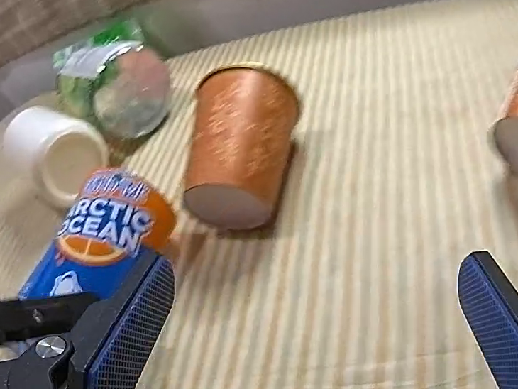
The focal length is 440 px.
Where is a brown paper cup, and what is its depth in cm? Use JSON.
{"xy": [248, 108], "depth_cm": 25.0}
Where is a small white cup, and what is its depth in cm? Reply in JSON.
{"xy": [50, 147], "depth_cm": 28.3}
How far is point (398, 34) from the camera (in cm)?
37.9
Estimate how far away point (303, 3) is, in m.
0.47
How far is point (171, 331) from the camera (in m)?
0.22
